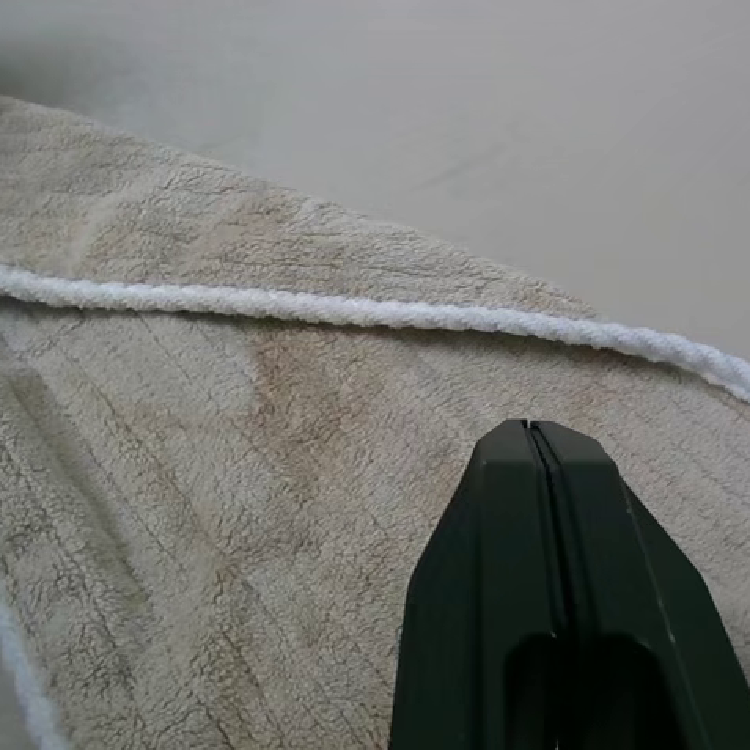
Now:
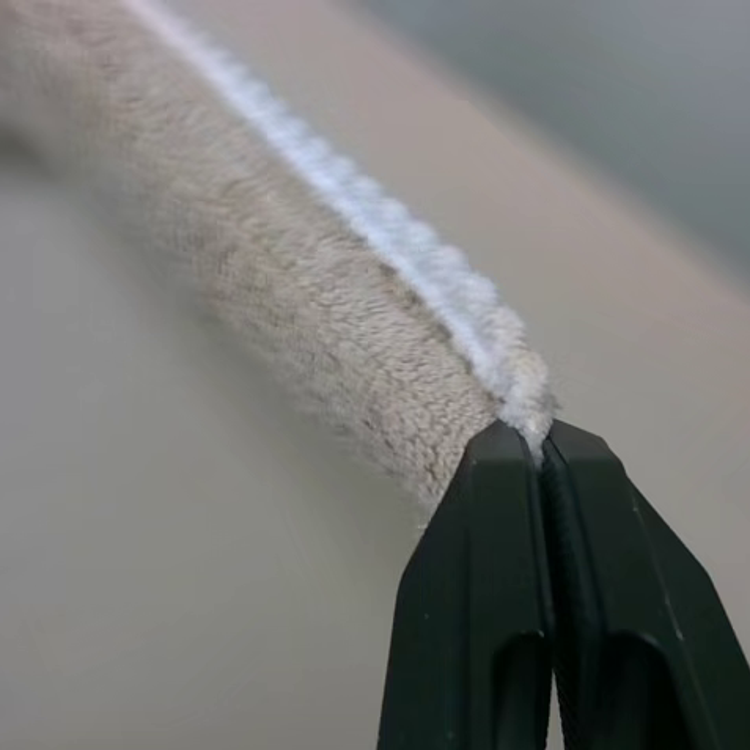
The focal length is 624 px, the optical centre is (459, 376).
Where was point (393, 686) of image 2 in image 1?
on the gripper
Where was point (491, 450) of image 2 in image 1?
on the gripper
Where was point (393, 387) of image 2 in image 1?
moved
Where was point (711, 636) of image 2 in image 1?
on the gripper
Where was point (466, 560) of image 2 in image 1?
on the gripper
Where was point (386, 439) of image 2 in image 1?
moved
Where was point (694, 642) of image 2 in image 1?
on the gripper
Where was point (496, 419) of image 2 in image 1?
moved
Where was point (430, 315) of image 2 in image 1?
moved
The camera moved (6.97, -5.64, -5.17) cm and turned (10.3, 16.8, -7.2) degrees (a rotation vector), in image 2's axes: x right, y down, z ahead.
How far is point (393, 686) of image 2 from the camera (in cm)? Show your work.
Match in image 1: it moves with the camera, so can't triangulate
Estimated depth ~ 5.7 cm
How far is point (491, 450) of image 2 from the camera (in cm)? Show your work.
Match in image 1: it moves with the camera, so can't triangulate
Estimated depth ~ 8.2 cm
